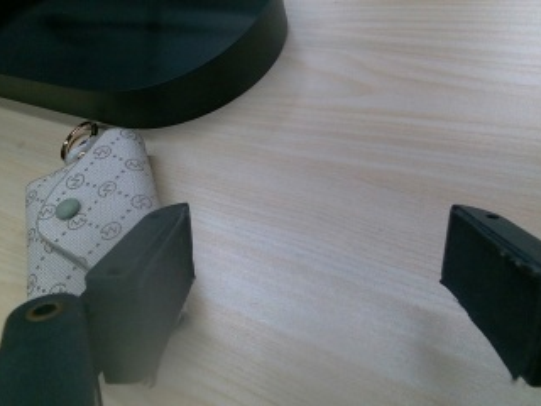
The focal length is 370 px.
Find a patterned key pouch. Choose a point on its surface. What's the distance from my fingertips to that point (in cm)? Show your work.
Where the fingertips would meet: at (314, 224), depth ≈ 11.2 cm
Patterned key pouch: at (83, 217), depth ≈ 15.5 cm
Ahead = object depth − fingertip depth = 15.5 − 11.2 = 4.3 cm
Right of the fingertips ≈ -9.4 cm
Down from the fingertips ≈ 0.0 cm
Distance = √(ahead² + right² + down²) = √(4.3² + (-9.4)² + 0.0²) = 10.3 cm
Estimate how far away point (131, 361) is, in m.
0.069
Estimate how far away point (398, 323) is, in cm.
13.2
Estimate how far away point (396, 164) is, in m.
0.168
